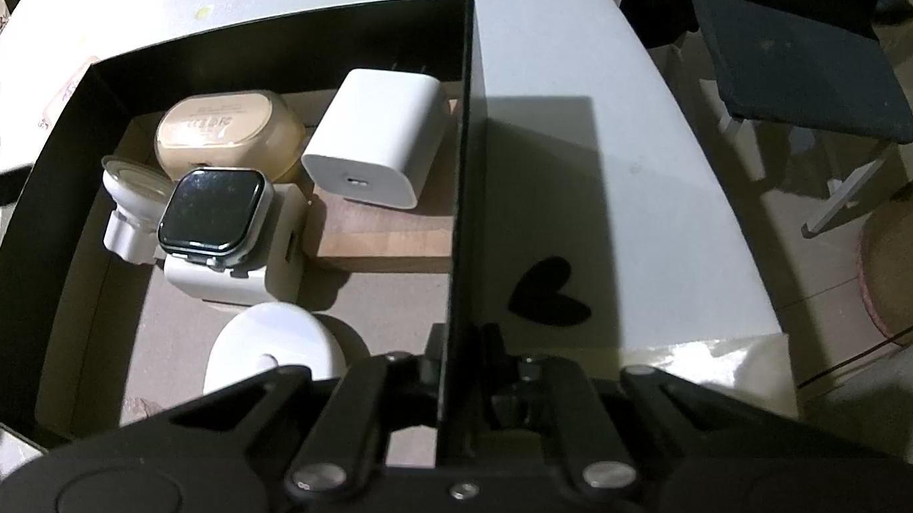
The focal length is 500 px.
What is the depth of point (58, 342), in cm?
16.2
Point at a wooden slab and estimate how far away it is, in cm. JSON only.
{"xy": [385, 234], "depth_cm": 17.9}
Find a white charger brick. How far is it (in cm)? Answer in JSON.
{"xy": [375, 144], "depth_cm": 16.0}
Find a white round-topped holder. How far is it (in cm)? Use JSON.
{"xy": [133, 211], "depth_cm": 17.3}
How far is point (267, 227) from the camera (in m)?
0.168
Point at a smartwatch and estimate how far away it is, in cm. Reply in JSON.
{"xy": [213, 211], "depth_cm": 16.3}
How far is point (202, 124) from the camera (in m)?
0.189
